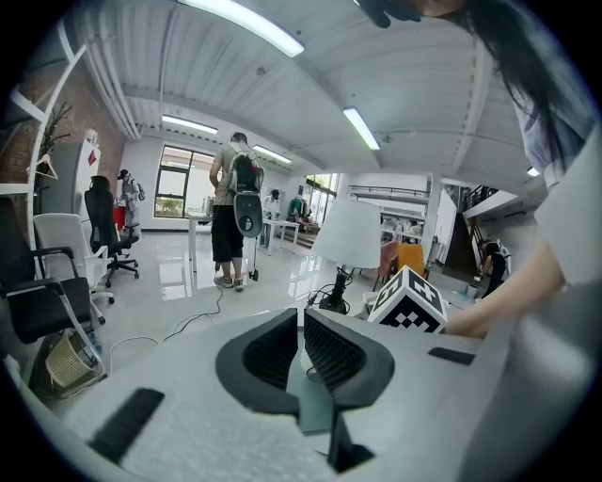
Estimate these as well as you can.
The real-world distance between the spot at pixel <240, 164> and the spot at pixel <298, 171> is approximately 4.12 m.
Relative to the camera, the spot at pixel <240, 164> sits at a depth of 1.18 m.
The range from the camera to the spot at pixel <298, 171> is 4.88 m.
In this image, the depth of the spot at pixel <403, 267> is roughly 0.16 m.
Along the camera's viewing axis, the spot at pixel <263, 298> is 1.51 m out.
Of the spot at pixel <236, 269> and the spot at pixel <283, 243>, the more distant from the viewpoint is the spot at pixel <283, 243>.
